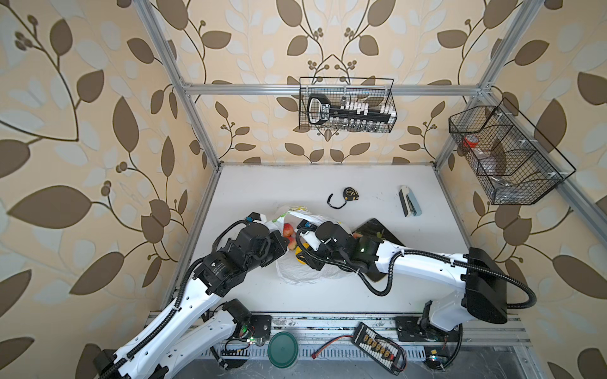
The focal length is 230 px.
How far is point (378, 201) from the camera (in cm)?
108.5
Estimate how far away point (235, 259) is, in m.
0.528
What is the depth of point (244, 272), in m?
0.510
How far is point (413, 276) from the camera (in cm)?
50.8
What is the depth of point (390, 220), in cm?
100.2
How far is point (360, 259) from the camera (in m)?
0.551
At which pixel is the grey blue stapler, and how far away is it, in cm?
(407, 200), 104.2 cm
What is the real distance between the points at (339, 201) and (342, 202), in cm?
1.7
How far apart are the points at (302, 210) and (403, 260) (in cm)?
31.9
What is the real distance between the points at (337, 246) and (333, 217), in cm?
44.6
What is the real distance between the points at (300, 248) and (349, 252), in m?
0.126
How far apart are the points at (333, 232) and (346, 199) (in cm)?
50.6
